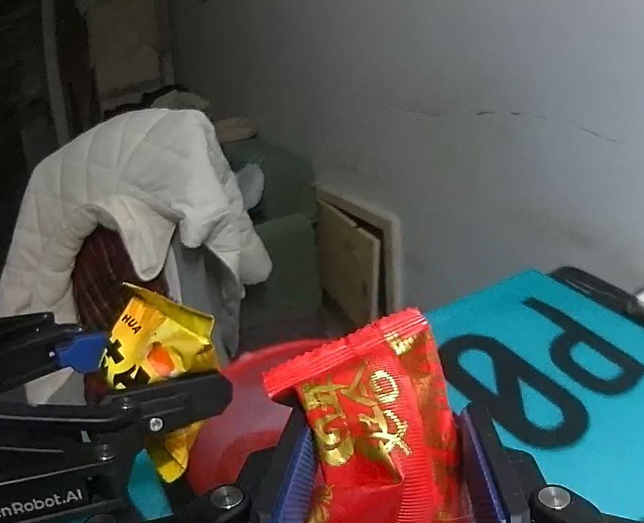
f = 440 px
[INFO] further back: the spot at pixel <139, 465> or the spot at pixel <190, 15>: spot at pixel <190, 15>
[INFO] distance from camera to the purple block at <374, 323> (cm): Not in this picture
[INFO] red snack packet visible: Yes
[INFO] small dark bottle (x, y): Small dark bottle not visible
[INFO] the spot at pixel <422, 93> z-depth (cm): 77.1
